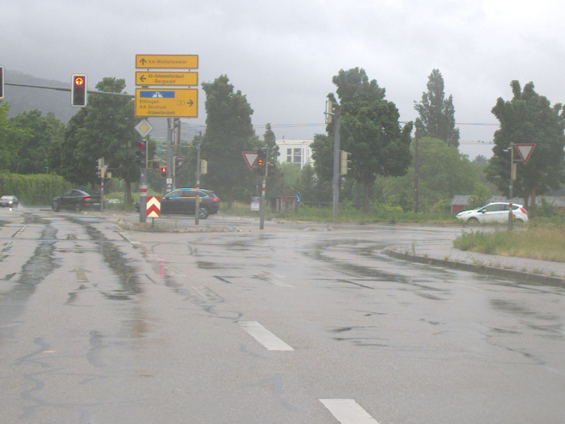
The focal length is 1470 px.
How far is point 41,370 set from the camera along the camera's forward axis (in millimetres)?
12054

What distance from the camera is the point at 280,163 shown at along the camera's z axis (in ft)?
197

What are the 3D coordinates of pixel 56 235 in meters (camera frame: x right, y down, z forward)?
(-9.18, 0.97, 59.62)

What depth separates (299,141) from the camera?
60.1 metres

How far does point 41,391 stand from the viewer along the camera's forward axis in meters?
10.8

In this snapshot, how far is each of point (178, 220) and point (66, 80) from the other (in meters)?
9.94

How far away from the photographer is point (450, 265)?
33810 millimetres

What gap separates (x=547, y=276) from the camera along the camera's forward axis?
90.8 feet

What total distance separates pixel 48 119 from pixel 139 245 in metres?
6.33

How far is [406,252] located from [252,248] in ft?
68.6

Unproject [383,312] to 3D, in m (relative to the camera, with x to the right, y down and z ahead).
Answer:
(1.28, 1.26, 18.59)

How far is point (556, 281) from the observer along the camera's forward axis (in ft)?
87.8

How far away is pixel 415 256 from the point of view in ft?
125

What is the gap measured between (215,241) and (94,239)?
496cm

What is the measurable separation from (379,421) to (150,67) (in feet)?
168

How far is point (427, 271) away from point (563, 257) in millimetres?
4678

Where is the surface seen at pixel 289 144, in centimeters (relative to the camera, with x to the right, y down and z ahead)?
(30, -273, 6016)

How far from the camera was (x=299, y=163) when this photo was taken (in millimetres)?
60156
